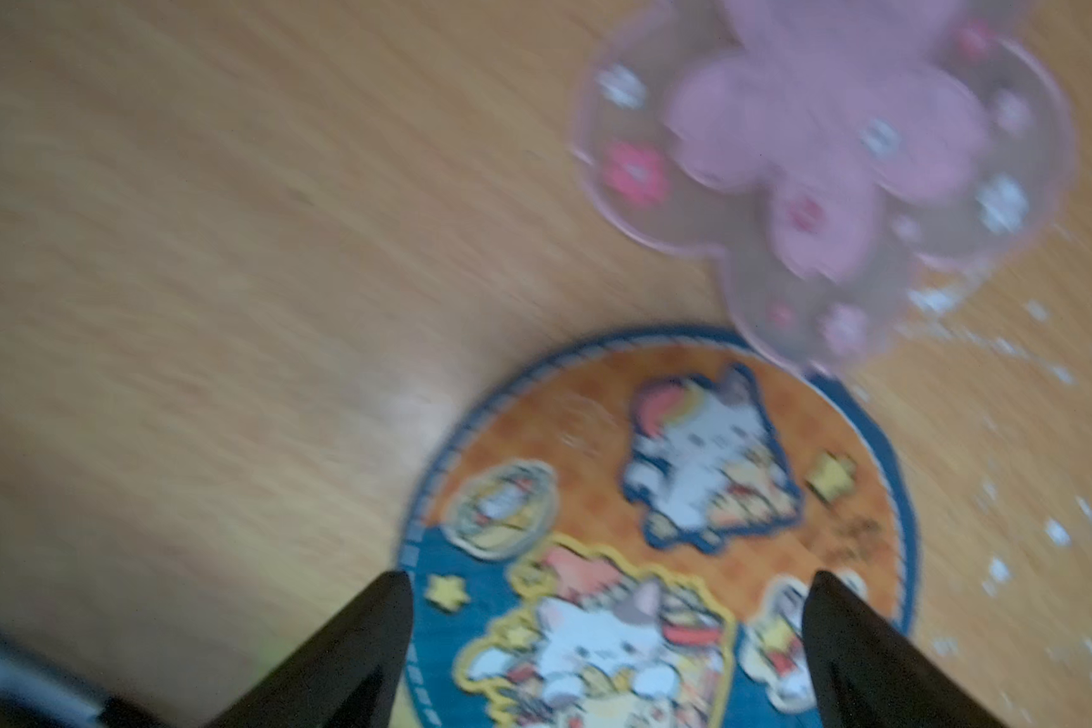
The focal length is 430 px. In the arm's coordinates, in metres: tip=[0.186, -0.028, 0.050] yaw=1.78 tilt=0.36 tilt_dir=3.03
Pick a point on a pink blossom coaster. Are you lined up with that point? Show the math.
Pink blossom coaster: at (825, 153)
Where the gripper would land: (570, 491)
Error right in the image ≈ 0.081 m
Error up in the image ≈ 0.101 m
Image right, in the arm's axes = (cos(yaw), sin(yaw)) = (cos(1.78), sin(1.78)) = (-0.208, 0.978)
Image up, in the arm's axes = (-sin(yaw), cos(yaw)) = (-0.978, -0.208)
Move = error right × image right + error up × image up = 0.081 × (-0.208, 0.978) + 0.101 × (-0.978, -0.208) = (-0.116, 0.058) m
Target = tip + move = (0.186, -0.028) + (-0.116, 0.058) = (0.070, 0.030) m
Length of the move = √((-0.116)² + 0.058²) = 0.130 m
Lined up (within 0.02 m)? 0.130 ≥ 0.02, so no
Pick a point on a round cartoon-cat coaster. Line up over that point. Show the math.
Round cartoon-cat coaster: at (665, 495)
Where the gripper would land: (570, 491)
Error right in the image ≈ 0.032 m
Error up in the image ≈ -0.003 m
Image right, in the arm's axes = (cos(yaw), sin(yaw)) = (cos(1.78), sin(1.78)) = (-0.208, 0.978)
Image up, in the arm's axes = (-sin(yaw), cos(yaw)) = (-0.978, -0.208)
Move = error right × image right + error up × image up = 0.032 × (-0.208, 0.978) + (-0.003) × (-0.978, -0.208) = (-0.004, 0.032) m
Target = tip + move = (0.186, -0.028) + (-0.004, 0.032) = (0.182, 0.004) m
Length of the move = √((-0.004)² + 0.032²) = 0.032 m
Lined up already (within 0.02 m)? 0.032 ≥ 0.02, so no
